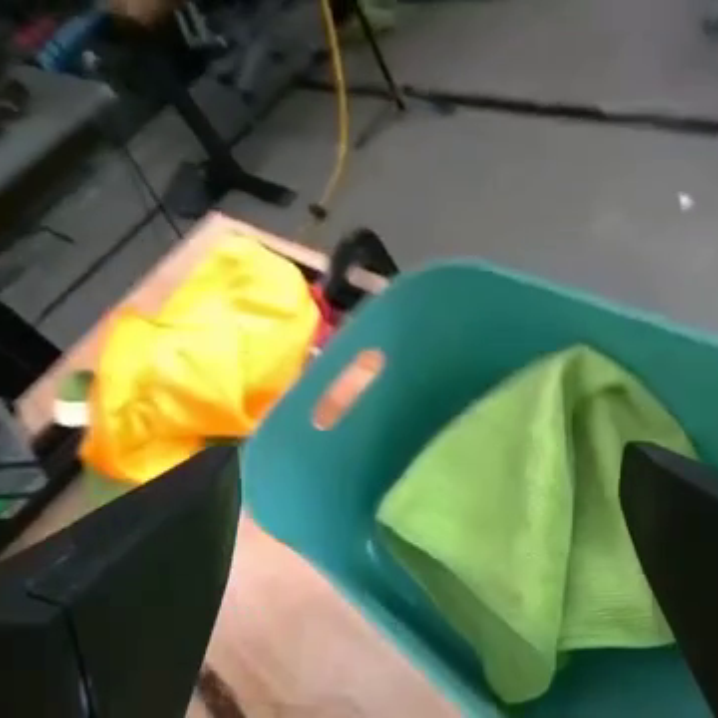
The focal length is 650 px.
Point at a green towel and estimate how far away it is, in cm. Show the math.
Position in the image: (499, 511)
Edge pixels: (473, 405), (650, 644)
Apparent size = sqrt((650 - 473)^2 + (644 - 405)^2) = 297 px
Physical size: about 13.8 cm
Depth = focal length * physical size / apparent size = 650 * 13.8 / 297 = 30.2 cm
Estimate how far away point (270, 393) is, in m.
0.528
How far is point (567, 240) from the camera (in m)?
1.780
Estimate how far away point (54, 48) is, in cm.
224.7
